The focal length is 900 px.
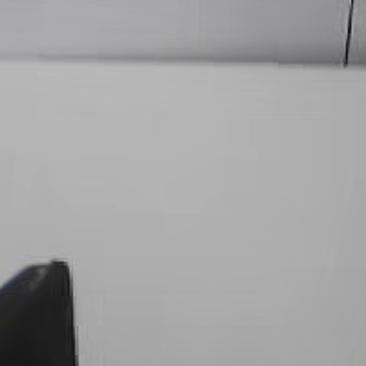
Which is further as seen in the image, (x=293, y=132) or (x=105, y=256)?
(x=293, y=132)

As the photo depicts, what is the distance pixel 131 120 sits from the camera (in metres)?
0.63

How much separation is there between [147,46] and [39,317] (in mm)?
606

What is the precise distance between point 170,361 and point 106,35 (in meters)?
0.30

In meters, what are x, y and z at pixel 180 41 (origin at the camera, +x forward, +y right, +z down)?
(0.695, -0.003, -0.110)

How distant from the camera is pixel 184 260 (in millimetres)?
535

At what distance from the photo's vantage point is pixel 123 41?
698 millimetres

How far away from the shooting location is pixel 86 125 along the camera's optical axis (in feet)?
2.07

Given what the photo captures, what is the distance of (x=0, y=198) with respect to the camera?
0.58m

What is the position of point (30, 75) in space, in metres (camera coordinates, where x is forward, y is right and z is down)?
(0.678, -0.113, -0.080)

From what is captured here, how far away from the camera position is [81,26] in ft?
2.27

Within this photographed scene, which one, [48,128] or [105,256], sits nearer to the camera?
[105,256]

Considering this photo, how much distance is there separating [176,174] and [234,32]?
0.503 ft

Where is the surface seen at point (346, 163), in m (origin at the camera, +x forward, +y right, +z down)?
(0.593, 0.109, -0.012)

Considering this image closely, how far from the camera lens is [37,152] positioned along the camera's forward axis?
2.009 ft

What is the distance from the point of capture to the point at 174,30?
2.262 ft

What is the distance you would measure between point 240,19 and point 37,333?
1.945 feet

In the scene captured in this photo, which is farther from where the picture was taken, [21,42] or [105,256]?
[21,42]

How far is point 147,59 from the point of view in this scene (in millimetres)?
708

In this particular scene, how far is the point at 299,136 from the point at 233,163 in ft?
0.17

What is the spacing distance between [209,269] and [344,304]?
80mm
